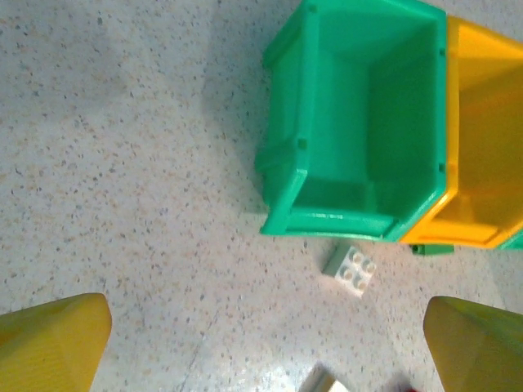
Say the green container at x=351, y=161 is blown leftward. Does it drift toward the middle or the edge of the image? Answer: the middle
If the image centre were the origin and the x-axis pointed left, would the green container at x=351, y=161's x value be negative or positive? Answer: negative
